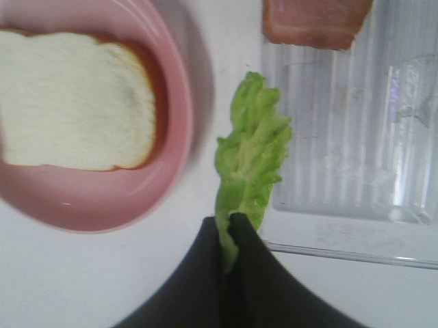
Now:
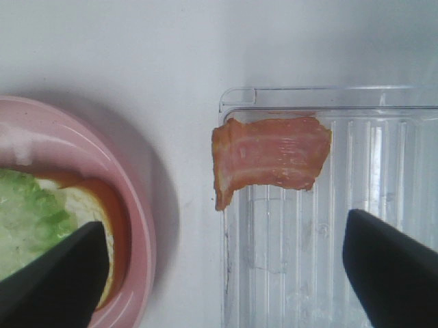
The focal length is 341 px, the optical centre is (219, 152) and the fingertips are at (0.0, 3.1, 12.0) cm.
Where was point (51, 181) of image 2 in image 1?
[90, 37]
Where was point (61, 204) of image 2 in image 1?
[100, 59]
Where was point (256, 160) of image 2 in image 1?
[294, 18]
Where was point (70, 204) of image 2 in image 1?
[110, 60]
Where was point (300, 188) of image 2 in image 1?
[338, 47]
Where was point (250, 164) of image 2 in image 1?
[288, 21]
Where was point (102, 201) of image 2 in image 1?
[141, 59]
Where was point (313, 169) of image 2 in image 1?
[353, 27]
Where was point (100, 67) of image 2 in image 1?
out of view
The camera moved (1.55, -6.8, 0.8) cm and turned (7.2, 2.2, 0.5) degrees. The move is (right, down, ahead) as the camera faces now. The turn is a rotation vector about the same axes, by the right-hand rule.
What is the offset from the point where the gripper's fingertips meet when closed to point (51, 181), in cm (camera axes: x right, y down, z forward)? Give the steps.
In image 1: (90, 37)
Lens distortion: small
With the camera's turn undone = (90, 37) rotated by (-7.2, -2.2, -0.5) degrees = (79, 83)
Parallax in y = 83 - 181 = -98 px
Pixels from centre = 83 - 152 = -69 px
Depth = (focal length × move down - pixels from centre × move ahead) / parallax = (341 × (-6.8) - (-69) × 0.8) / (-98) = (-2318.8 - (-55.2)) / (-98) = -2263.6 / (-98) = 23.1 cm
Right of the camera ≈ -11.2 cm
Down from the camera ≈ 2.0 cm
Offset = (right, down, depth) - fingertips = (-11.2, 2.0, 23.1) - (0.0, 3.1, 12.0) = (-11.2, -1.1, 11.1) cm
Between the fingers? no
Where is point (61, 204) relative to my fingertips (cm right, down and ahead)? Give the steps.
In image 1: (100, 59)
Lens distortion: small
With the camera's turn undone = (100, 59) rotated by (-7.2, -2.2, -0.5) degrees = (88, 104)
Parallax in y = 104 - 204 = -100 px
Pixels from centre = 104 - 152 = -48 px
Depth = (focal length × move down - pixels from centre × move ahead) / parallax = (341 × (-6.8) - (-48) × 0.8) / (-100) = (-2318.8 - (-38.4)) / (-100) = -2280.4 / (-100) = 22.8 cm
Right of the camera ≈ -10.4 cm
Down from the camera ≈ 3.5 cm
Offset = (right, down, depth) - fingertips = (-10.4, 3.5, 22.8) - (0.0, 3.1, 12.0) = (-10.4, 0.4, 10.8) cm
Between the fingers? no
